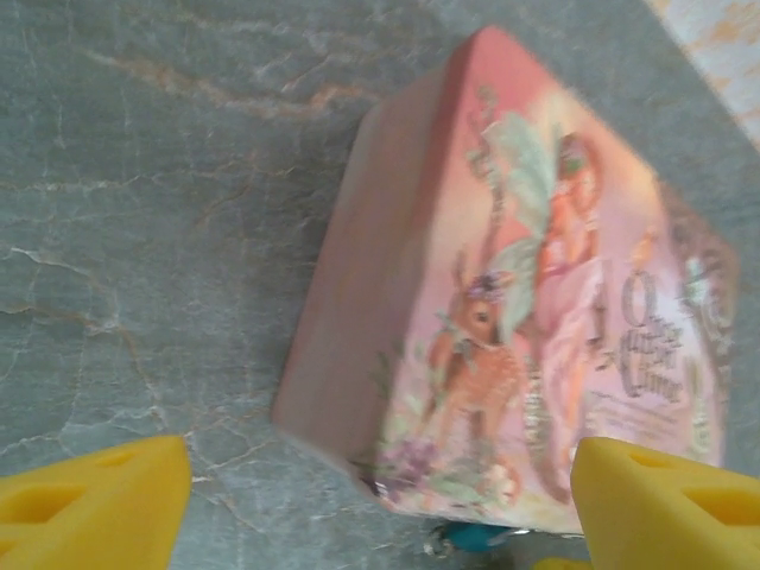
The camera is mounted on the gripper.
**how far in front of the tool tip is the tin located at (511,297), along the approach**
8.5 cm.

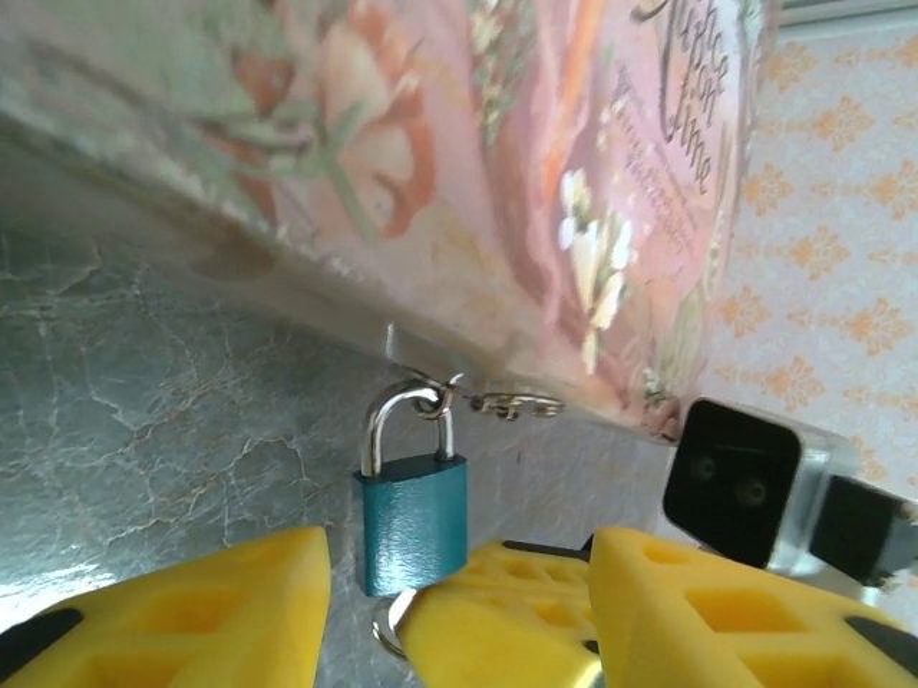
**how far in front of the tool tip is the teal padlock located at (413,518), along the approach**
1.8 cm.

